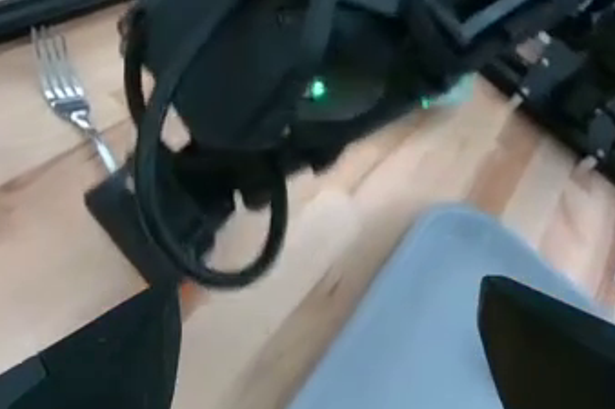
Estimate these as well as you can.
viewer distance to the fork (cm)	40.3
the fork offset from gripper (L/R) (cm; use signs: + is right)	-15.6
